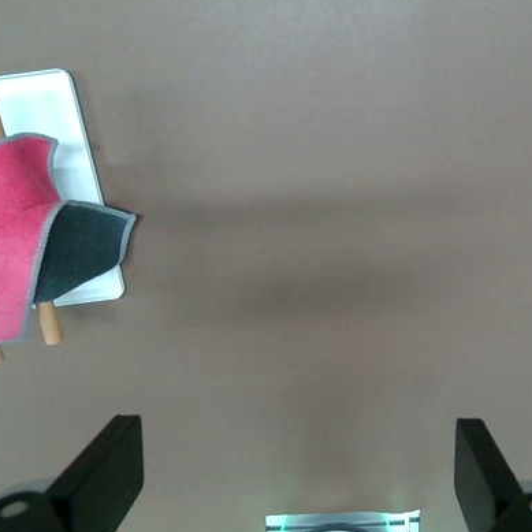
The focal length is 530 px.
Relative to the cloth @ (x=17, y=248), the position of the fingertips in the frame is lower.
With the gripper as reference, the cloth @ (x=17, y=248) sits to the left.
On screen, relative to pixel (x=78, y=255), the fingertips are lower.
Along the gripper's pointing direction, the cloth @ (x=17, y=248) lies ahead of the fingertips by 26.8 cm.
